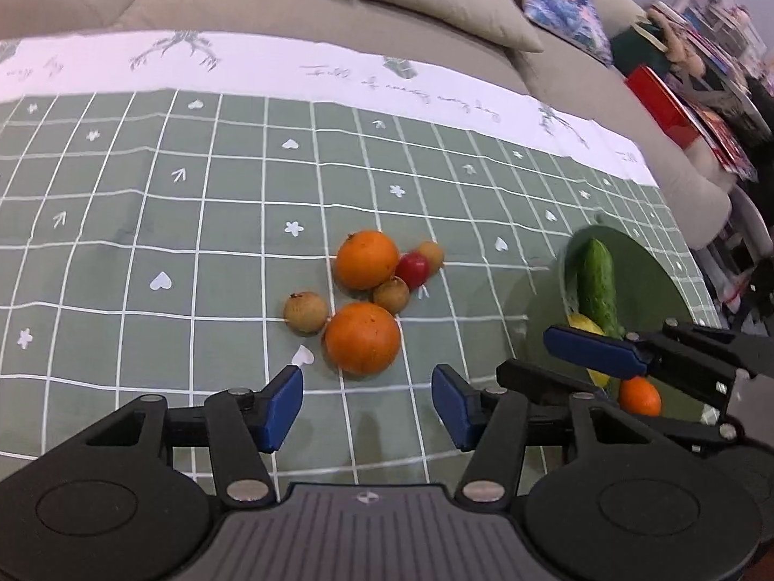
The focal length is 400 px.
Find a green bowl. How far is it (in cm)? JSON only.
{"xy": [648, 296], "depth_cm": 32.4}
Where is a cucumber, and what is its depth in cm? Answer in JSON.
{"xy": [597, 289], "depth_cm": 29.4}
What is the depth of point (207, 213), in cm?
28.3
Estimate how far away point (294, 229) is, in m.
0.299
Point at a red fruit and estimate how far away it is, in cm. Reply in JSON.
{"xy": [414, 269], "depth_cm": 28.7}
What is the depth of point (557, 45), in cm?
82.0
